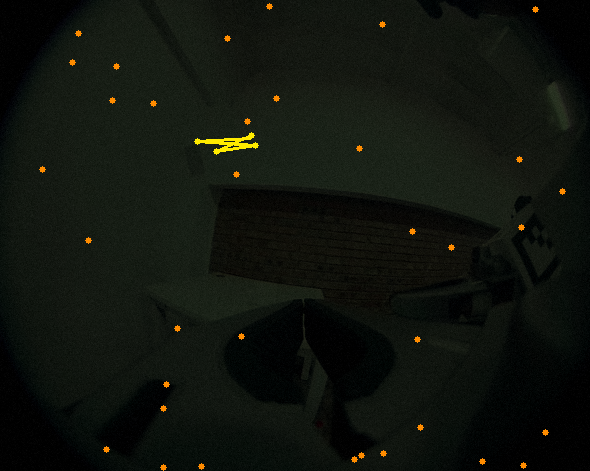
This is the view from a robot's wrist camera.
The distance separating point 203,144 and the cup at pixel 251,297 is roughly 112 centimetres.
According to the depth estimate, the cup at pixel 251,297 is 53 centimetres from the camera.
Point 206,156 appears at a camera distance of 83 centimetres.
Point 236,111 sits 97 centimetres from the camera.
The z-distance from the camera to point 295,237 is 97 centimetres.
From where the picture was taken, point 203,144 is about 82 centimetres away.
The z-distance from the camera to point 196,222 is 85 centimetres.
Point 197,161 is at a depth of 80 centimetres.
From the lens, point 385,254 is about 91 centimetres away.
